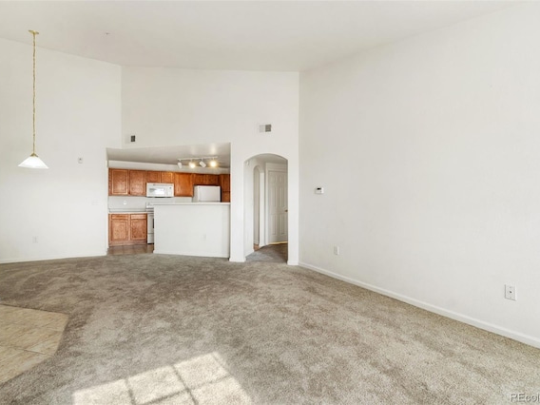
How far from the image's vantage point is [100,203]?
591 centimetres

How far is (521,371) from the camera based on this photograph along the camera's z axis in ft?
6.57

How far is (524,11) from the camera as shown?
2.51 meters

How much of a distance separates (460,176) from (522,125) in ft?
2.12

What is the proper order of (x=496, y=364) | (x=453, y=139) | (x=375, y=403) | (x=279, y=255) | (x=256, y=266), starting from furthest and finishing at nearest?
(x=279, y=255) > (x=256, y=266) > (x=453, y=139) > (x=496, y=364) > (x=375, y=403)

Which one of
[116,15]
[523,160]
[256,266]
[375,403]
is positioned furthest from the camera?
[256,266]

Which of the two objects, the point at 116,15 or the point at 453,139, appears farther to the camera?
the point at 116,15

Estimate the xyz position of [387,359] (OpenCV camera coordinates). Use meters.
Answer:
(0.90, 1.21, 2.10)

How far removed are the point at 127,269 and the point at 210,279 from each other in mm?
1706

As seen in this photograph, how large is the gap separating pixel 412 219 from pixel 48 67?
701 centimetres

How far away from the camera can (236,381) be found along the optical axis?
5.99ft

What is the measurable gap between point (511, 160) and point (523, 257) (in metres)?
0.89

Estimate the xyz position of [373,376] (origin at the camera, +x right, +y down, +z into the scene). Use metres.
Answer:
(0.72, 1.21, 1.89)

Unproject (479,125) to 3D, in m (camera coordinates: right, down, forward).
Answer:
(2.11, -0.77, 2.75)

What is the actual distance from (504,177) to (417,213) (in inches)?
35.0

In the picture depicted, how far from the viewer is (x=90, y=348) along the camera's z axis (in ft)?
7.29

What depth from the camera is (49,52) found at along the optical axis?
5260mm

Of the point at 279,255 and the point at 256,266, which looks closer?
the point at 256,266

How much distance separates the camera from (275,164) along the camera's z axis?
25.0ft

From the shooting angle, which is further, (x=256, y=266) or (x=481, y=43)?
(x=256, y=266)

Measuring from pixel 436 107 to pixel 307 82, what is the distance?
2397 millimetres

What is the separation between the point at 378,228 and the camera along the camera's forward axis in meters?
3.68

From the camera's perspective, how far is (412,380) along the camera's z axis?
1.86 metres
